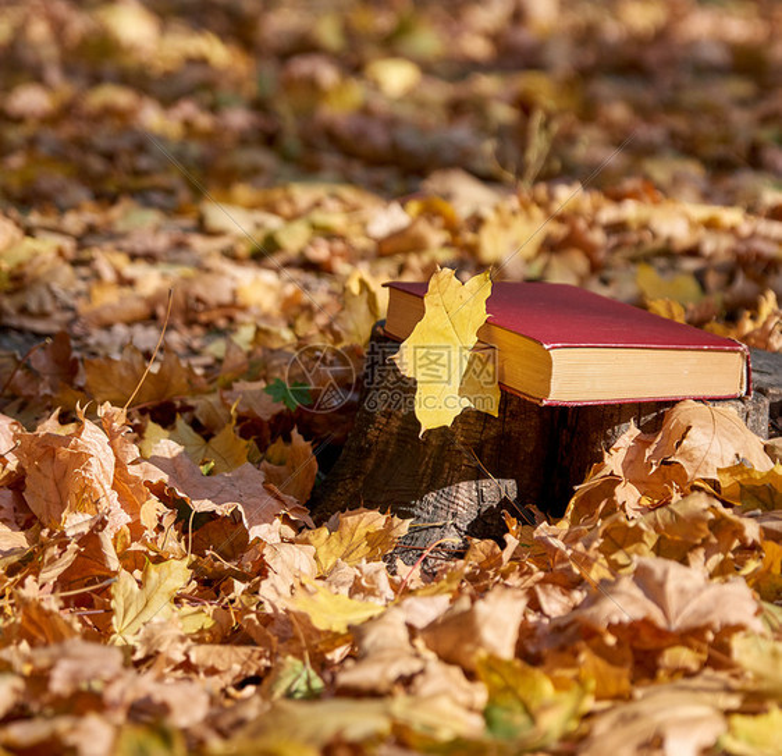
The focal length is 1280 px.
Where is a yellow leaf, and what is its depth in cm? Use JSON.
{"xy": [445, 348], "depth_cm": 71.4}
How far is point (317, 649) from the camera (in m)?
0.638
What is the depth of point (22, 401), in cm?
95.2
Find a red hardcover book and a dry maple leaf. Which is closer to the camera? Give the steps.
Red hardcover book: pixel (589, 345), depth: about 69.3 cm
Dry maple leaf: pixel (668, 603), depth: about 60.7 cm
Compare the depths: 60.7 < 69.3
Closer: dry maple leaf
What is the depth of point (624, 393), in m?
0.724
